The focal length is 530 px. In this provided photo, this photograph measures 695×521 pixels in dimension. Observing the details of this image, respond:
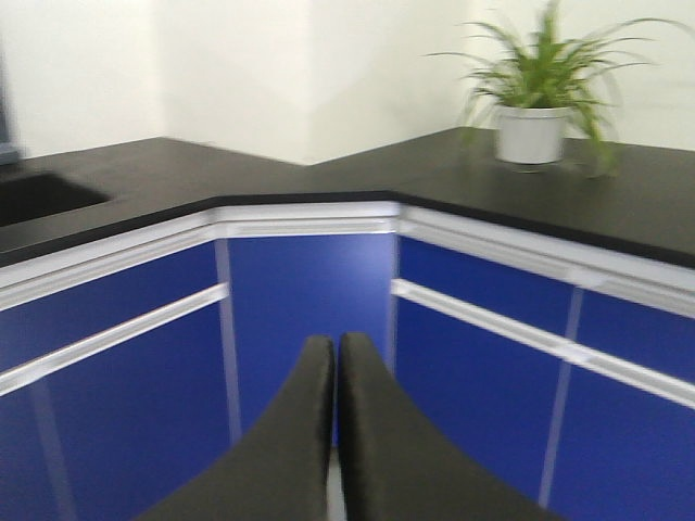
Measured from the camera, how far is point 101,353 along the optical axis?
1.01 metres

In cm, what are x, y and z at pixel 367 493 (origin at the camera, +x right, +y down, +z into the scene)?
(0.4, 3.2, 6.5)

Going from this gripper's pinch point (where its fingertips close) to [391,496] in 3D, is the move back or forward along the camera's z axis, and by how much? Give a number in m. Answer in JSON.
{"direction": "back", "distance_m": 0.060}

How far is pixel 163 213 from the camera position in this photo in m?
1.02

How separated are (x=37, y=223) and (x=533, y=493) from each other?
42.79 inches

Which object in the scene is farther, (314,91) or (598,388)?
(314,91)

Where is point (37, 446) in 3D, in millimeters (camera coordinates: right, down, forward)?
(-542, 384, 966)

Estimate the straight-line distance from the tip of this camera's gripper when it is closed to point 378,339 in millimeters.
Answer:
1108

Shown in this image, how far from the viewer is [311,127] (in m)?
1.29

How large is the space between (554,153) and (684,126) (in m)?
0.39

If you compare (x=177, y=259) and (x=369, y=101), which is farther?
(x=369, y=101)

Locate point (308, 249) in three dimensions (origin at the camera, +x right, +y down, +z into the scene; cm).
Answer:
(-5.7, 2.8, 113.3)

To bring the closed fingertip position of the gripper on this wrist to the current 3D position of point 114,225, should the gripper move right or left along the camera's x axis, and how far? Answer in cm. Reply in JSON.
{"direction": "left", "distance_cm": 39.6}

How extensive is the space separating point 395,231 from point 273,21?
59.7 centimetres

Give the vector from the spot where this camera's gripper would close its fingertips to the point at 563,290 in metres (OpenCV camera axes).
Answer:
(0.384, 0.062, 0.778)

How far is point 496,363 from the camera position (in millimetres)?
1037

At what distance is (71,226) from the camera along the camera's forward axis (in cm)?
93.7

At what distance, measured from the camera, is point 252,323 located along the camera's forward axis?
3.972 feet

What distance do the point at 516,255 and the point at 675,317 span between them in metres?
0.25

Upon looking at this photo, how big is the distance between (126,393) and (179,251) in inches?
12.02

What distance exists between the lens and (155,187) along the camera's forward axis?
1163 millimetres

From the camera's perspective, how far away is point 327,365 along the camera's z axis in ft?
0.32

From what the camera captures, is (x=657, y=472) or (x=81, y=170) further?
(x=81, y=170)

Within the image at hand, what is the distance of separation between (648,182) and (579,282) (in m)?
0.32

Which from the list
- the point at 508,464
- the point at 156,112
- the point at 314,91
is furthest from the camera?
the point at 156,112

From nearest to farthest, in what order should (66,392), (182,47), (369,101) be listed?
(66,392) → (369,101) → (182,47)

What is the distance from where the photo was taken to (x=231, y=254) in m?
1.15
